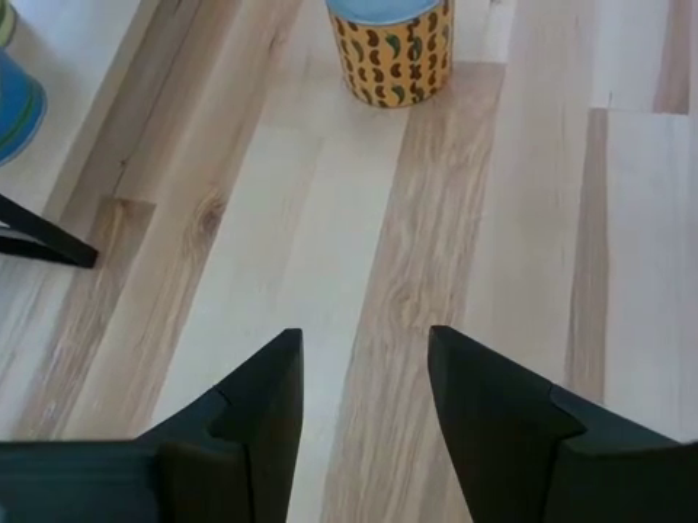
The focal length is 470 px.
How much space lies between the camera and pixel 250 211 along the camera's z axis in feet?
0.83

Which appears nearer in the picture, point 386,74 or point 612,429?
point 612,429

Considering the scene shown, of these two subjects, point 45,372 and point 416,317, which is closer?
point 416,317

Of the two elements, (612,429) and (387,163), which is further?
(387,163)

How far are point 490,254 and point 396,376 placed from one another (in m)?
0.07

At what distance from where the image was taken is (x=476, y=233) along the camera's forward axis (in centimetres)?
22.7

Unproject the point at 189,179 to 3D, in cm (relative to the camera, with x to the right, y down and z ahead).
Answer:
(-9.2, -4.7, 26.8)

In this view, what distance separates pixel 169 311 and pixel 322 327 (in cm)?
8.2

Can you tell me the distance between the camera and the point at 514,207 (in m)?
0.23

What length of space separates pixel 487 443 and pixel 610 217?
0.18m

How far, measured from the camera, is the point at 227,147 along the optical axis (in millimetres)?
271

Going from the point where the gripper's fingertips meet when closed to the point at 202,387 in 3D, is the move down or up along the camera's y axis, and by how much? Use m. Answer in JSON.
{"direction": "down", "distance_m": 0.040}

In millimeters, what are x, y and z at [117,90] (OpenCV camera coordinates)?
(-130, -96, 257)

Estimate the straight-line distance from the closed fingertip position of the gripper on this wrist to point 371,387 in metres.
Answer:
0.10

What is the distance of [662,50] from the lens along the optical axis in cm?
24.7

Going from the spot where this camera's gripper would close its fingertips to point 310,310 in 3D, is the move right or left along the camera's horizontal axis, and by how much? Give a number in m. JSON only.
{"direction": "left", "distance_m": 0.022}

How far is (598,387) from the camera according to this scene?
19.3 cm

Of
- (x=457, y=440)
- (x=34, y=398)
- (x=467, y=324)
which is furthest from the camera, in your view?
(x=34, y=398)

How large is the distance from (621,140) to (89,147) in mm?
268

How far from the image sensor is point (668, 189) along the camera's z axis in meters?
0.22

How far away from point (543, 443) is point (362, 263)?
0.17 metres

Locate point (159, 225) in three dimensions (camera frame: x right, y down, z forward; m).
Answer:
(-0.107, -0.020, 0.259)

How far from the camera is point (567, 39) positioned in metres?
0.26

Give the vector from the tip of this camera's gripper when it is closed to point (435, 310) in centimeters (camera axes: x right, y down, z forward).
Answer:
(3.5, 0.2, 10.6)

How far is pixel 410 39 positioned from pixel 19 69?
20.0cm

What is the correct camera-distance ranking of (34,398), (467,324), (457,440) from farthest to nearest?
(34,398) > (467,324) > (457,440)

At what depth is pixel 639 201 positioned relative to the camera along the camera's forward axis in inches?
8.63
